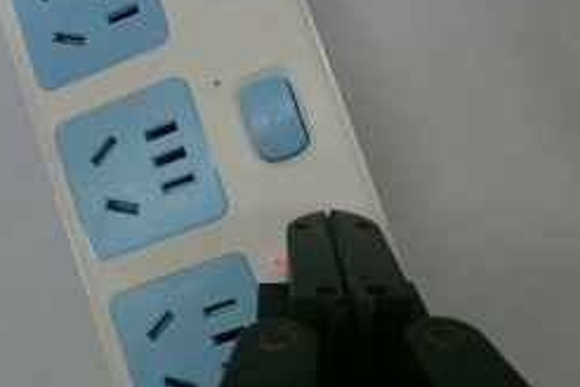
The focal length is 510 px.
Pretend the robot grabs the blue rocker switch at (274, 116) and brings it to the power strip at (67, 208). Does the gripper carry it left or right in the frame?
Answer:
left
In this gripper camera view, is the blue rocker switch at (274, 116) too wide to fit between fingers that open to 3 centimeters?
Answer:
No.
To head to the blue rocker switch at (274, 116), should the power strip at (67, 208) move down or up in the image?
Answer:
up
